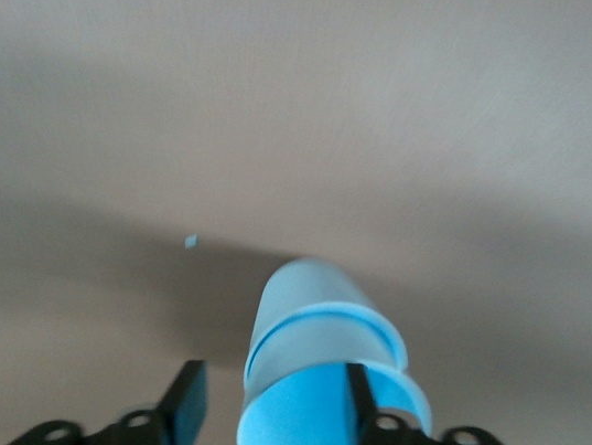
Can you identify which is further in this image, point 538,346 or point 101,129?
point 538,346

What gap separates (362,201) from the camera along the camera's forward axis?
26.0 cm

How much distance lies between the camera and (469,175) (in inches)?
10.28

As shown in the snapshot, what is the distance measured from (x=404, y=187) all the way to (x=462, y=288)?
0.275 feet

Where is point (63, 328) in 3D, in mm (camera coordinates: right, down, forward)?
(-147, 67, 268)

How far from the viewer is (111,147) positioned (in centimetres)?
23.9

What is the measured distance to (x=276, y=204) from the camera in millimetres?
257

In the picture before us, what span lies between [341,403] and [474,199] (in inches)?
5.94

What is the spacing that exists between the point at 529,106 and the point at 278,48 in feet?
0.496

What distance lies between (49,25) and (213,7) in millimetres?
83

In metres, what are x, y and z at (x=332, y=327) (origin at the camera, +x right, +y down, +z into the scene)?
(0.015, 0.044, 0.178)

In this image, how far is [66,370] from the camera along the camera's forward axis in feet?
0.908

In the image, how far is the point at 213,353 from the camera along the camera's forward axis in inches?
11.10

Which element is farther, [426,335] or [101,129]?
[426,335]

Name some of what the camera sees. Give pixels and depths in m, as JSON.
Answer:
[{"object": "cup", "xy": [308, 300], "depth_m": 0.198}]

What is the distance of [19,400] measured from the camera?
280 millimetres

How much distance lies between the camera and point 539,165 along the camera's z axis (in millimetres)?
263

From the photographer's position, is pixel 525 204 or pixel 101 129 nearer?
pixel 101 129
